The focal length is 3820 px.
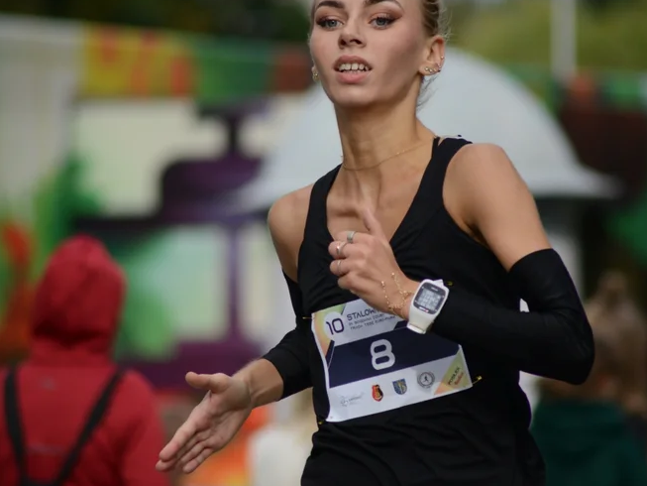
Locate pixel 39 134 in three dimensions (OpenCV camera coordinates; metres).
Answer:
(-2.47, -0.94, 33.20)

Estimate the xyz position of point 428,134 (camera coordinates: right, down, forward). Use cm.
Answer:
(21, -21, 747)

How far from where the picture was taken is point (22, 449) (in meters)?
10.4

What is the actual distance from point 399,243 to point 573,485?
5737 millimetres

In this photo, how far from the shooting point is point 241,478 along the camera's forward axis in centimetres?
3166

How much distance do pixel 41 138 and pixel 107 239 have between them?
1254 mm

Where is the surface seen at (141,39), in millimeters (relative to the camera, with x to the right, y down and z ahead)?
(-1598, -1784, 33444)

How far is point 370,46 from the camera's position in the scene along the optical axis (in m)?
7.20

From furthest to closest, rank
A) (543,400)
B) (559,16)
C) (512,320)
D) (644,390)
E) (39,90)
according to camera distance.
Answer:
1. (559,16)
2. (39,90)
3. (644,390)
4. (543,400)
5. (512,320)

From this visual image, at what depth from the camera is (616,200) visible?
34896 mm

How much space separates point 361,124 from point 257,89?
26895 mm

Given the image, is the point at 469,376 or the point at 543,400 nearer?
the point at 469,376

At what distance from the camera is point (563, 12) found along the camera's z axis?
67.9 m

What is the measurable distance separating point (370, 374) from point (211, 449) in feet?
2.01

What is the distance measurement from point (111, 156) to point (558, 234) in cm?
1411

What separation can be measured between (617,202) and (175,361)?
4.58 metres

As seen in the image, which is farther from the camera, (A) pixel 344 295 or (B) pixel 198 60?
(B) pixel 198 60

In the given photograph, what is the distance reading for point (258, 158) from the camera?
33.7 meters

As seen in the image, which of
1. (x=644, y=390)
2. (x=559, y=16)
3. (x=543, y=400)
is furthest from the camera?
(x=559, y=16)

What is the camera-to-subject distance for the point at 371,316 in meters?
7.11

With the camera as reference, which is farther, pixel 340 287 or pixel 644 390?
pixel 644 390

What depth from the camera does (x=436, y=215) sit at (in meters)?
7.03

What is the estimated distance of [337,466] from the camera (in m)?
7.10
